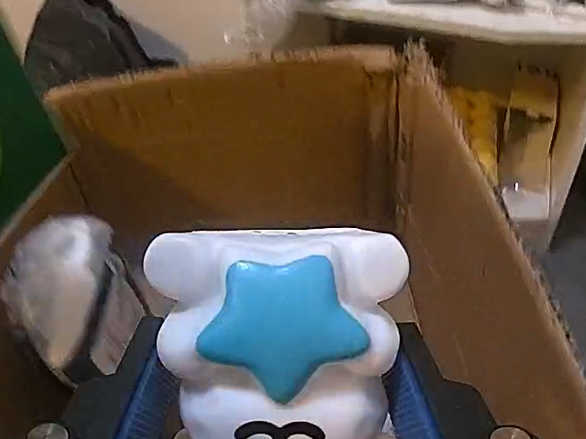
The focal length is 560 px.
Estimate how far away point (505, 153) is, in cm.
95.2
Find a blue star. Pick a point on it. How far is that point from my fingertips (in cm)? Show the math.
Where the fingertips would meet: at (283, 342), depth ≈ 12.9 cm
Blue star: at (281, 322), depth ≈ 9.6 cm
Forward = object depth − fingertip depth = 9.6 − 12.9 = -3.3 cm
Right of the fingertips ≈ -0.1 cm
Down from the fingertips ≈ -1.3 cm
Straight-line distance = √(forward² + right² + down²) = √((-3.3)² + (-0.1)² + (-1.3)²) = 3.5 cm
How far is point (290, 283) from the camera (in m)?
0.097
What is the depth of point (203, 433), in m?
0.098
